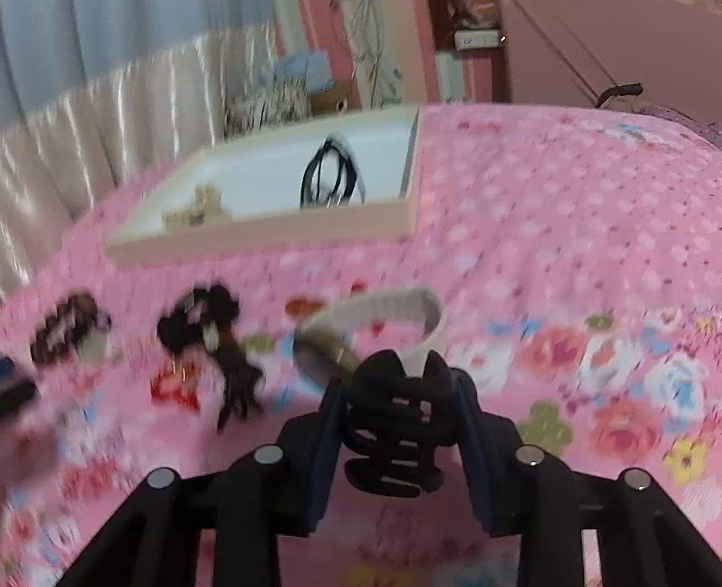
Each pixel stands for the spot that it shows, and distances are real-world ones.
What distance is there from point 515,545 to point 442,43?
1327 millimetres

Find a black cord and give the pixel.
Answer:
[331, 177]

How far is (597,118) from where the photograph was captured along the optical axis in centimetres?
36.5

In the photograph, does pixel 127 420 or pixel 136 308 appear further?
pixel 136 308

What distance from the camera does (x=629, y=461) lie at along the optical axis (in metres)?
0.112

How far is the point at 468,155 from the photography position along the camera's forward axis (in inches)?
13.47

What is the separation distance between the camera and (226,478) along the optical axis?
2.60 inches

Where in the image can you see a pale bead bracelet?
(198,208)

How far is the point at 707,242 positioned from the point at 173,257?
455mm

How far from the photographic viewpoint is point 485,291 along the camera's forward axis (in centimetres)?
20.7

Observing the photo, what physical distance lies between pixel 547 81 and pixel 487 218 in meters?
1.014

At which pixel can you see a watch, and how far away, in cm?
[369, 316], 20.5 cm

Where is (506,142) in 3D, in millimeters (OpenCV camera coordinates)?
(151, -161, 345)

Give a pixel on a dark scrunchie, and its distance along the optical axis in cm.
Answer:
[204, 315], 22.5 cm

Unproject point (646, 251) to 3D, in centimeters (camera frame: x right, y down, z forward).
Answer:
(19.0, -2.8, 19.2)

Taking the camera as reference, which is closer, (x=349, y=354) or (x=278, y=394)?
(x=349, y=354)

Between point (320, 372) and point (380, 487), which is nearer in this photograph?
point (380, 487)

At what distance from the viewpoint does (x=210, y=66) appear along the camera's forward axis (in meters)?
0.694

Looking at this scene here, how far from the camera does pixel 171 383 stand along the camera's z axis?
20.7 centimetres

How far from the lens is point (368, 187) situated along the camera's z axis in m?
0.336

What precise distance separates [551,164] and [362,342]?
0.810 feet

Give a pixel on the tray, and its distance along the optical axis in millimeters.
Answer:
(256, 230), 278 millimeters

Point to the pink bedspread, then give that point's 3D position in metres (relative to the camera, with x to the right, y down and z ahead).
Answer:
(605, 255), at (0.158, -0.025, 0.201)
